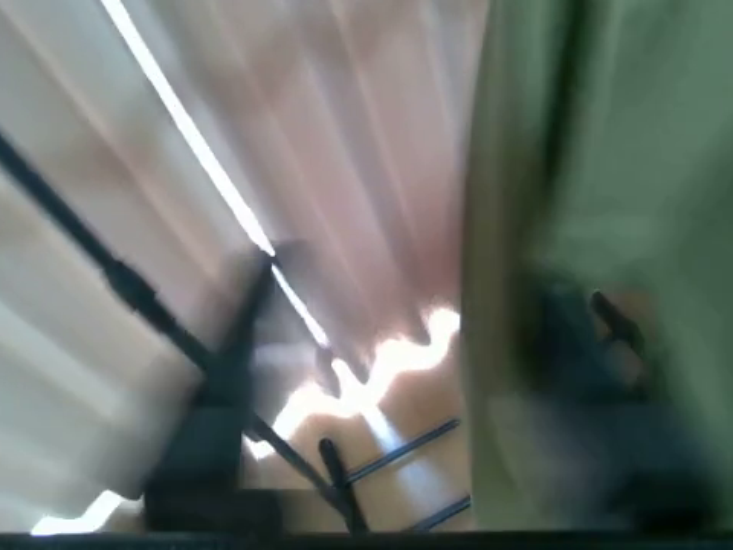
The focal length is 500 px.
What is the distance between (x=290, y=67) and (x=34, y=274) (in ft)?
1.77

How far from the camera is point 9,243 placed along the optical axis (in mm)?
739

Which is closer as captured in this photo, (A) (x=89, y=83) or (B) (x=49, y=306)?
(A) (x=89, y=83)

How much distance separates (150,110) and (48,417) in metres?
0.73

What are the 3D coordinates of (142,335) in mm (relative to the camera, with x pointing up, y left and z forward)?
(-117, 436, 937)

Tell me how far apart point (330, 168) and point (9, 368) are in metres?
0.72

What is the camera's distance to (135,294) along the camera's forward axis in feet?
1.47

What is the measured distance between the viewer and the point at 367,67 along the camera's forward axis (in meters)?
0.71

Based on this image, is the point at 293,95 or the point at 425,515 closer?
the point at 293,95

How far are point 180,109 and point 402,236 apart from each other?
452mm

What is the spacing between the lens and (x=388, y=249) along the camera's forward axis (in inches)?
37.50

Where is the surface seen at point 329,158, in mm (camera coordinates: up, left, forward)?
(188, 62, 789)

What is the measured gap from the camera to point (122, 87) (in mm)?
636

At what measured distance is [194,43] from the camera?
2.054 ft

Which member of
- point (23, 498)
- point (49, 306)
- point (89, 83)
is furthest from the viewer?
point (23, 498)

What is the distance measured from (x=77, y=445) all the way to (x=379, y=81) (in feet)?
3.38

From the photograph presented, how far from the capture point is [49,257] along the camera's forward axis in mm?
775

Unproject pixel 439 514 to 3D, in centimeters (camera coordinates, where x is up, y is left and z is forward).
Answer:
(-48.2, -14.5, 98.9)

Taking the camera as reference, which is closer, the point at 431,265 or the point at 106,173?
the point at 106,173

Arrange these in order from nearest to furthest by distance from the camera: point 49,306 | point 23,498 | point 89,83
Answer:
point 89,83
point 49,306
point 23,498

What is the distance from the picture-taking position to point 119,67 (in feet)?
2.02

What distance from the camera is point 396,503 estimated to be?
1.02 m

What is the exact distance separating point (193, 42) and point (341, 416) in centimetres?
88.0
